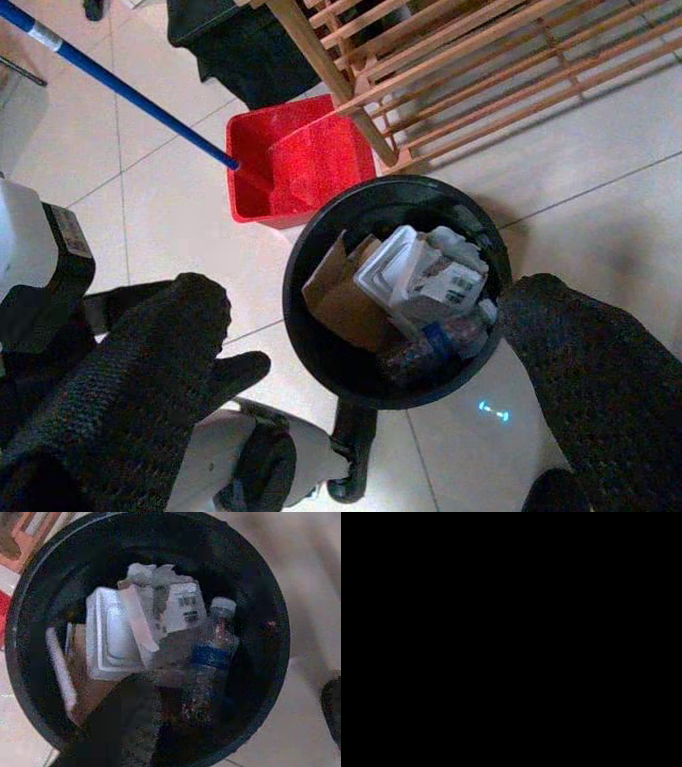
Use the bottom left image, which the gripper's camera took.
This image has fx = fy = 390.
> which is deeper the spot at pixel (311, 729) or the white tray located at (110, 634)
The spot at pixel (311, 729).
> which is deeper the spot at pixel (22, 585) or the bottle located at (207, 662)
The bottle located at (207, 662).
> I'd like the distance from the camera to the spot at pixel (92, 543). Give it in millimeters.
About 444mm.
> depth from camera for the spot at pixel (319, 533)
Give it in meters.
About 0.607m.
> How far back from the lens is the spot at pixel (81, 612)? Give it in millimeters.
About 508mm.
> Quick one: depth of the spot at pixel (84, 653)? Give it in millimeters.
About 490mm.
